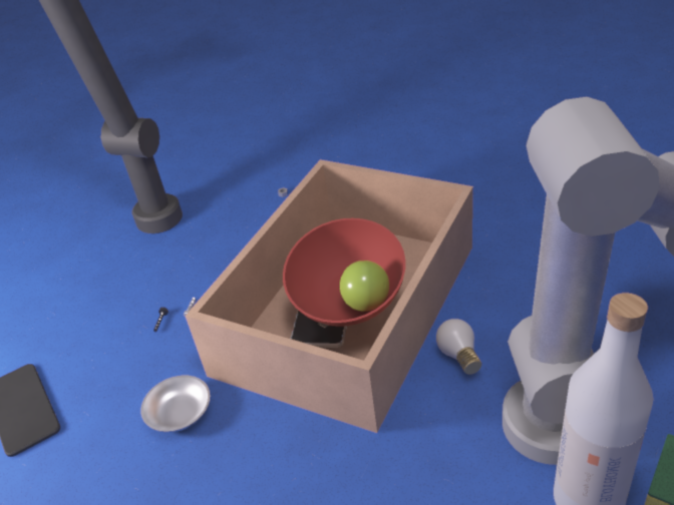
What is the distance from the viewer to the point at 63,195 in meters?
1.393

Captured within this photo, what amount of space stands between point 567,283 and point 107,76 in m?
0.749

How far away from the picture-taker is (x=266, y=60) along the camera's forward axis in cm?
176.6

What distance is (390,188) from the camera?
111.9 centimetres

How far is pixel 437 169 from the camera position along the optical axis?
4.313ft

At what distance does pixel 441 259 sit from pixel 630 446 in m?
0.389

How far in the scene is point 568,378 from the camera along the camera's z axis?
733mm

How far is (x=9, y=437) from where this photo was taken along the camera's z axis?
94.0cm

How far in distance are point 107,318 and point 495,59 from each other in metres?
1.048

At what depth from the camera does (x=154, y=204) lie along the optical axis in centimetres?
124.1

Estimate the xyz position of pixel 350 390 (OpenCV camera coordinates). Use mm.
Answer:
(16, 166, 852)

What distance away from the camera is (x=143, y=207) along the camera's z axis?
1.247 m

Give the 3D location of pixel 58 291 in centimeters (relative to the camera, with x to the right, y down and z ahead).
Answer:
(-45.6, 6.3, 117.2)

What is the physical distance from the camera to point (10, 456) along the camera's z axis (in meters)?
0.922

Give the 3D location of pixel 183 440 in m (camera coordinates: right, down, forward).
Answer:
(-0.197, 0.241, 0.913)
